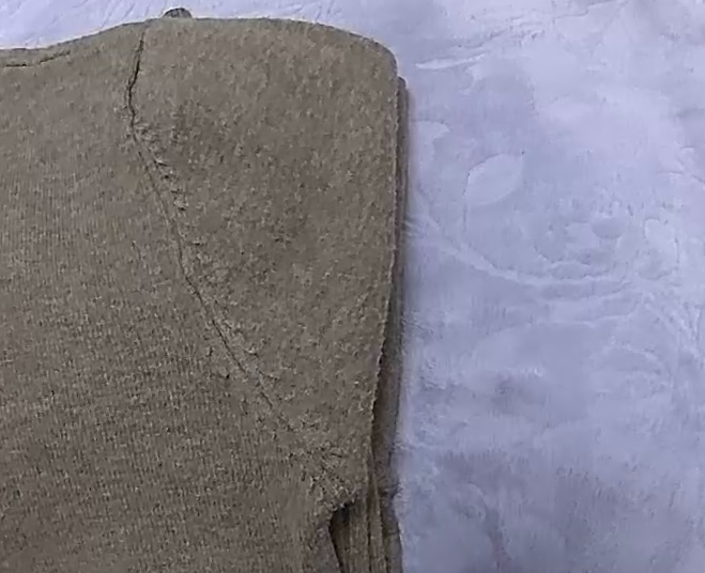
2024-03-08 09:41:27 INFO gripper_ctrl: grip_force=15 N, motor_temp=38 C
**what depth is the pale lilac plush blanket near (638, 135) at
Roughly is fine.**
247mm

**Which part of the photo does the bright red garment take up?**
The garment is not bright red but a brownish colour, and it takes up the left part of the photo.

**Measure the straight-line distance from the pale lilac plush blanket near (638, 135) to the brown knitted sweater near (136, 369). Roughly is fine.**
212mm

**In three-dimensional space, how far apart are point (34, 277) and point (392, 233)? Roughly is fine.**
121mm

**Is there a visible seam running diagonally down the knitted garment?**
Yes, a seam runs diagonally down the garment.

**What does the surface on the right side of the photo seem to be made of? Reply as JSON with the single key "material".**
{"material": "soft plush fabric"}

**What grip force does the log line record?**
15 N

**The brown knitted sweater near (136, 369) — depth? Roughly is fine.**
201mm

